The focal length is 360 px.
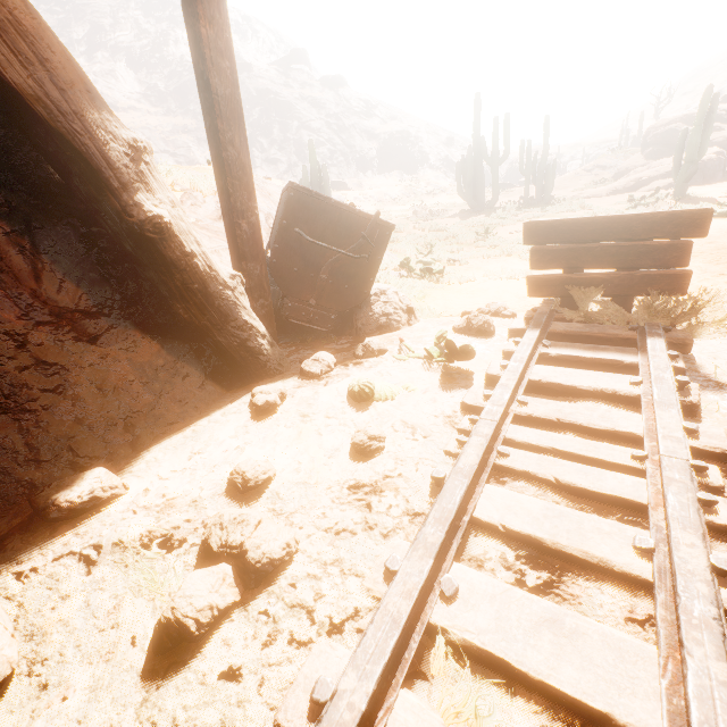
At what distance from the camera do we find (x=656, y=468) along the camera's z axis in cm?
150

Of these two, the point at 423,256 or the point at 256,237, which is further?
the point at 423,256

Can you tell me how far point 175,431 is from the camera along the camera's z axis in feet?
6.97

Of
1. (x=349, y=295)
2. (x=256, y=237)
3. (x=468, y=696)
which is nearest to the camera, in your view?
(x=468, y=696)

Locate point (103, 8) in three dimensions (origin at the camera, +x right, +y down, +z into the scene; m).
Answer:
(-42.78, -58.50, 59.91)

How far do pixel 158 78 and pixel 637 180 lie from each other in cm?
6985

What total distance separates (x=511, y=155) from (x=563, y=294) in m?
69.0

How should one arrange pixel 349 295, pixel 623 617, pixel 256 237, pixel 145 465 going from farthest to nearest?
pixel 349 295
pixel 256 237
pixel 145 465
pixel 623 617

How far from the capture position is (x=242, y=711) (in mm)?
973

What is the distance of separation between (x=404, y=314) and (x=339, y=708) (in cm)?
334

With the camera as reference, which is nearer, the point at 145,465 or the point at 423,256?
the point at 145,465

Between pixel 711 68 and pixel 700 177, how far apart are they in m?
81.4

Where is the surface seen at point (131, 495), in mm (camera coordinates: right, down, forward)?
(-1060, 604, 1659)

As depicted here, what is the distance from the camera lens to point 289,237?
10.6 feet

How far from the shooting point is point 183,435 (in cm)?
204

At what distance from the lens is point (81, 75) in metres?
1.62

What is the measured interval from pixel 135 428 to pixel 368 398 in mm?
1320

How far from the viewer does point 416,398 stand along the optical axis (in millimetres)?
2320

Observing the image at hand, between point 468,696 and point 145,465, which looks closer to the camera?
point 468,696

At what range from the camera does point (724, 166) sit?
18.1m

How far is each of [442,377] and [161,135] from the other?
56.1 meters

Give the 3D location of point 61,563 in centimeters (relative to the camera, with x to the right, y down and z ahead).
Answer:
(-117, 78, 141)

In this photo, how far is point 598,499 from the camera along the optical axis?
1471 millimetres
